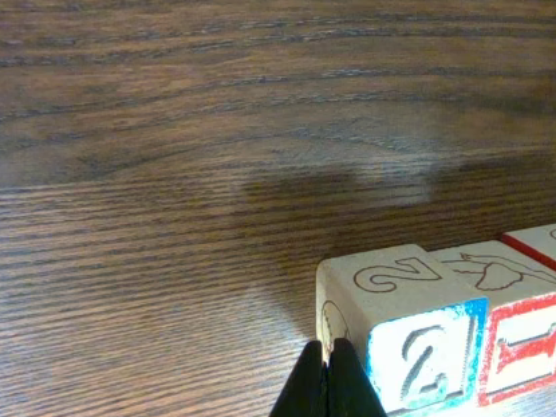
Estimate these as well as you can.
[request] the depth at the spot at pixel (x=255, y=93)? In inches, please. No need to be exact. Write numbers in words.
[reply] Four inches
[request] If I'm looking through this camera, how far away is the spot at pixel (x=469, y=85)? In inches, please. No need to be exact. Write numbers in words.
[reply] Four inches
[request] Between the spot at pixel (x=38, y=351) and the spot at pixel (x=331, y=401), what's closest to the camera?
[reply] The spot at pixel (x=331, y=401)
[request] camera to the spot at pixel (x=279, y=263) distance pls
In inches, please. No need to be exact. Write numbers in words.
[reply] Four inches
